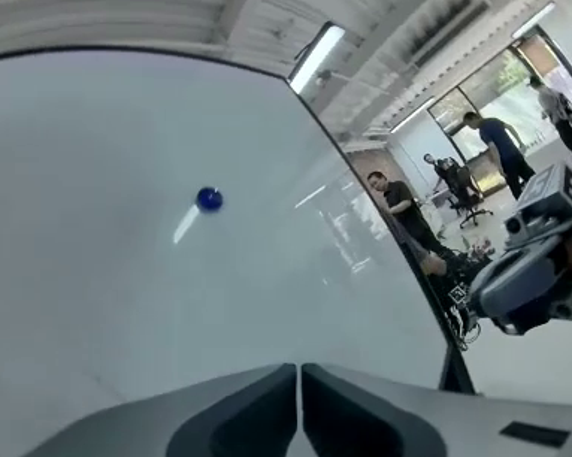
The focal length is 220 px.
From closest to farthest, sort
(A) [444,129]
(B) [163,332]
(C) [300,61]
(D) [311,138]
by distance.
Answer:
(B) [163,332]
(D) [311,138]
(C) [300,61]
(A) [444,129]

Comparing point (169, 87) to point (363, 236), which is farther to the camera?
point (363, 236)

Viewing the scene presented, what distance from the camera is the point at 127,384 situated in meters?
0.137

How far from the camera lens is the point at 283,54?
6.440 feet

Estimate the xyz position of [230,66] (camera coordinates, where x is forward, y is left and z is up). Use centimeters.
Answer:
(49.2, 13.7, 40.0)

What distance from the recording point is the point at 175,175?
262 mm

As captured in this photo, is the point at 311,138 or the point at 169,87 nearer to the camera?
the point at 169,87

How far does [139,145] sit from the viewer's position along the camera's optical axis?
0.824 feet

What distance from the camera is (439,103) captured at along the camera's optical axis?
477.0 centimetres

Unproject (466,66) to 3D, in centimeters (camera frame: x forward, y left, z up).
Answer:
(383.4, -416.2, 395.1)

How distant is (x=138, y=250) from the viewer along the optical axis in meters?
0.197

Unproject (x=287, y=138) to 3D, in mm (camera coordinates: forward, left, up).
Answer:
(463, -2, 191)

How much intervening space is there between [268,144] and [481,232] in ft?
14.478

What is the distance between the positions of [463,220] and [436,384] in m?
5.377

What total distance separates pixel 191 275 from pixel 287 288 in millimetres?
120

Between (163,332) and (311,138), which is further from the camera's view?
(311,138)

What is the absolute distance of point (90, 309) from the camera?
0.148 metres

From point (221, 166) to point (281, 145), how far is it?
163 mm

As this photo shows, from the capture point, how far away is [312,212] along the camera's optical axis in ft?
1.275

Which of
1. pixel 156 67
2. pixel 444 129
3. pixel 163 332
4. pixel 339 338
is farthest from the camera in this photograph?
pixel 444 129

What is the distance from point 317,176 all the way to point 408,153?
6.309 meters

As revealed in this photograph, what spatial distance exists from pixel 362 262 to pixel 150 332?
14.14 inches

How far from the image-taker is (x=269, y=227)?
31.2 centimetres
